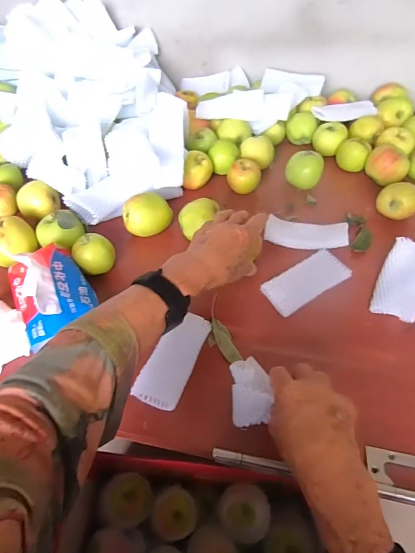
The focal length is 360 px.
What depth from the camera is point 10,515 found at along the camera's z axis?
189 millimetres

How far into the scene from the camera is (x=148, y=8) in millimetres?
748

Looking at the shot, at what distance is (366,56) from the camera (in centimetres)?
77.0

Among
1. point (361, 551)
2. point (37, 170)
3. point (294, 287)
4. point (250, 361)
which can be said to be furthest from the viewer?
point (37, 170)

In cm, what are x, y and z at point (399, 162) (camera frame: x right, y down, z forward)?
(31.2, -18.4, 62.1)

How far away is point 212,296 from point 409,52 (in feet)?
2.15

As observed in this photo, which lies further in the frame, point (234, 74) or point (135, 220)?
point (234, 74)

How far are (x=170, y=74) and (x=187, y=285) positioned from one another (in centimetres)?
68.7

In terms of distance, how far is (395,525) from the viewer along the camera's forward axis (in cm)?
69.7

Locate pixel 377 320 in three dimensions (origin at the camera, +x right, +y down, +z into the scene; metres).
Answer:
(0.221, 0.059, 0.489)

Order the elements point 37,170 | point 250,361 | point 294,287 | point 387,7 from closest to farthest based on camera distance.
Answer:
1. point 250,361
2. point 294,287
3. point 37,170
4. point 387,7

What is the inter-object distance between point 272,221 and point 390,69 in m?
0.48

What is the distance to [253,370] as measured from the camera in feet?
1.30

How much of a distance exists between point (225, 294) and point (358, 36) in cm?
61.1

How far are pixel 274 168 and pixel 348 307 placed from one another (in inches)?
12.47

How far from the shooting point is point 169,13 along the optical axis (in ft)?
2.49

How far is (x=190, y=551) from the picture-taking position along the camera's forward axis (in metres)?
0.54

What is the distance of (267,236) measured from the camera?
0.56 metres

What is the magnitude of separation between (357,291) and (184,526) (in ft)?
1.42

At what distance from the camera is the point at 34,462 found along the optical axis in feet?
0.71

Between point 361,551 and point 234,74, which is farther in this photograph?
point 234,74

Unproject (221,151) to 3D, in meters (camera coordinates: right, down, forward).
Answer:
(0.024, -0.221, 0.659)
